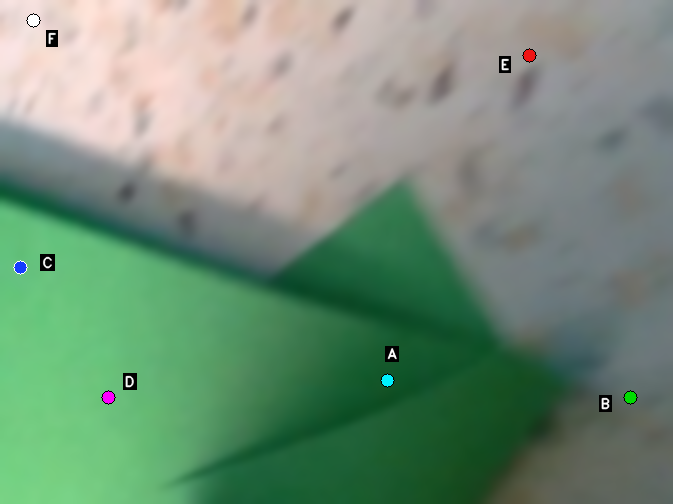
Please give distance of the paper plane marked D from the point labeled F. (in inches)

1.6 in

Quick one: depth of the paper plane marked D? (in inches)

3.8 in

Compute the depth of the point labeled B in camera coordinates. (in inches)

2.8 in

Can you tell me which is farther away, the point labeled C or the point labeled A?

the point labeled C

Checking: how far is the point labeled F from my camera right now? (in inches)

3.9 in

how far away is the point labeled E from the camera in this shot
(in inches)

2.8 in

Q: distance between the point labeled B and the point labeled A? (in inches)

0.7 in

